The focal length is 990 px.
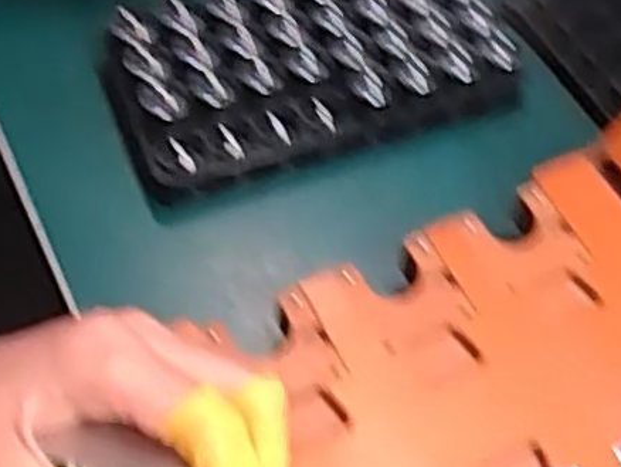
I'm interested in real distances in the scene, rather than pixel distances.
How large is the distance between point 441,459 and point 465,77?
18.9 centimetres

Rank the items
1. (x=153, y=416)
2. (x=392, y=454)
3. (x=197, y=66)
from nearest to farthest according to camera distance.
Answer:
(x=153, y=416)
(x=392, y=454)
(x=197, y=66)

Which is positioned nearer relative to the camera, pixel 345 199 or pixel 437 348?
pixel 437 348

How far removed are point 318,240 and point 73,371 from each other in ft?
0.640

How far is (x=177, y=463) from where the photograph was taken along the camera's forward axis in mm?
282

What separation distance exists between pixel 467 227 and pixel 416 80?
0.084 m

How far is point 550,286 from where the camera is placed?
41.6 cm

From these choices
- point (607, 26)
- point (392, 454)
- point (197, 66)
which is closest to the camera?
point (392, 454)

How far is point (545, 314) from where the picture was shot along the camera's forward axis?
411 mm

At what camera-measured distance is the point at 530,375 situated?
396 mm

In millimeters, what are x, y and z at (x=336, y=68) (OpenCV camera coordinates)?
(13, -78, 466)

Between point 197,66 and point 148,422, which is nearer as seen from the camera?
point 148,422

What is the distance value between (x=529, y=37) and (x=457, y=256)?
15.1 centimetres

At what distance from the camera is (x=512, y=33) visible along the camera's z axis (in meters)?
0.493

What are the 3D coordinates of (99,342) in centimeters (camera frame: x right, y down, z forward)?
(-5.9, 3.0, 28.2)

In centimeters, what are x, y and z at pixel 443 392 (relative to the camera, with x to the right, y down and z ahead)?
(5.2, 6.2, 38.8)

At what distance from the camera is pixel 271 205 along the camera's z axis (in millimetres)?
464

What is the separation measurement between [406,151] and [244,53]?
3.58 inches

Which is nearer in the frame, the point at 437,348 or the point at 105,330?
the point at 105,330

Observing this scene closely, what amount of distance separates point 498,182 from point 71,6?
0.232 metres

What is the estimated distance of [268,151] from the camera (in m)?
0.462

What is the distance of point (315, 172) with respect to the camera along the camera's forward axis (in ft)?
1.536

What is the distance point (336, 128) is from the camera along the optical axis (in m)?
0.468
